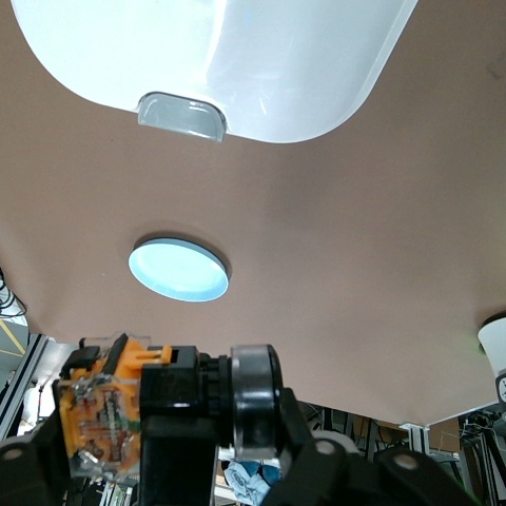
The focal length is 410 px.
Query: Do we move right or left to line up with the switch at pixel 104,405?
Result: left
